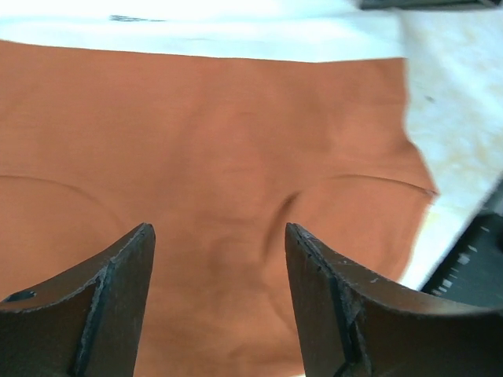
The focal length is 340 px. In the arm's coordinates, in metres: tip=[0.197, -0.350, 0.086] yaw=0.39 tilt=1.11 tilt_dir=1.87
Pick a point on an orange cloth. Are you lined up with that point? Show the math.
Orange cloth: at (86, 141)
Where the gripper would land, going straight down: (198, 244)
Error right in the image ~ -0.074 m
Error up in the image ~ 0.064 m
Image right, in the arm's axes = (cos(yaw), sin(yaw)) = (cos(0.39), sin(0.39)) = (0.925, 0.380)
Image up, in the arm's axes = (-sin(yaw), cos(yaw)) = (-0.380, 0.925)
Move = error right * image right + error up * image up = -0.074 * (0.925, 0.380) + 0.064 * (-0.380, 0.925) = (-0.093, 0.031) m
New position = tip + move = (0.197, -0.350) + (-0.093, 0.031) = (0.104, -0.319) m
Distance to move = sqrt((-0.093)**2 + 0.031**2) = 0.098 m
Lined up (within 0.02 m)? 0.098 >= 0.02, so no
